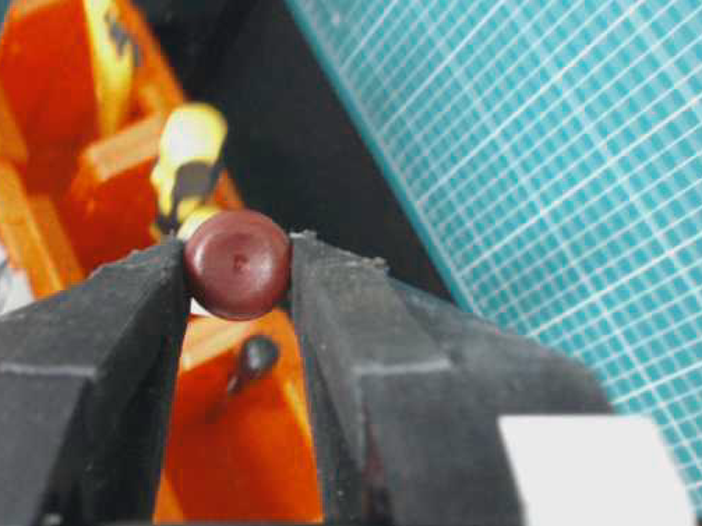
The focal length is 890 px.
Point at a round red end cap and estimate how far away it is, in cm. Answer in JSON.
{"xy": [236, 265], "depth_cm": 15.1}
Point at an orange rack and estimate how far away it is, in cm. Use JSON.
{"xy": [64, 70], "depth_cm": 53.0}
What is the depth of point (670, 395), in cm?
42.6
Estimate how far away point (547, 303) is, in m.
0.476
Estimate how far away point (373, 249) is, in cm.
58.7
